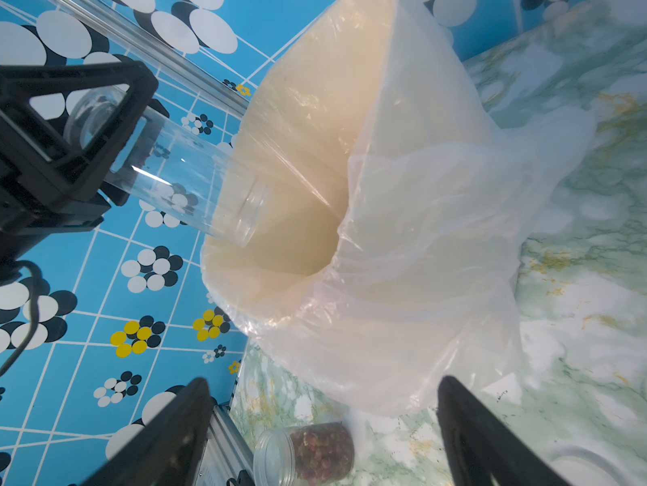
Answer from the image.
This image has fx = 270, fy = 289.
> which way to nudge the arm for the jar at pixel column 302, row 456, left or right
I'm going with left.
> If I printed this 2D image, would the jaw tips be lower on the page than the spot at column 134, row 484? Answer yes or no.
No.
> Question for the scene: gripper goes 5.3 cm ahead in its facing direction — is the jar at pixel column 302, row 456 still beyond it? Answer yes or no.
Yes
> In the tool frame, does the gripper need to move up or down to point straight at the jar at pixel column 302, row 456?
Shift down.
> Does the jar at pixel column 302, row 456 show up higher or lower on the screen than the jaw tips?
In the 2D image, the jar at pixel column 302, row 456 appears lower than the jaw tips.
